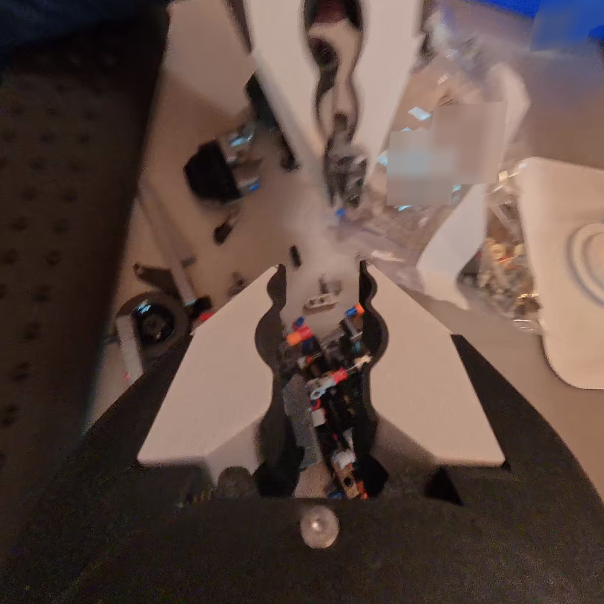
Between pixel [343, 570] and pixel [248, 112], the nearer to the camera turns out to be pixel [343, 570].
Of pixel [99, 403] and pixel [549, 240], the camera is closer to pixel [99, 403].
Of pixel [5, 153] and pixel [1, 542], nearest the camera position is pixel [1, 542].
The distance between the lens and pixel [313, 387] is 18.1 centimetres.
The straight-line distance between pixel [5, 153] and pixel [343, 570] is 29.6 centimetres.
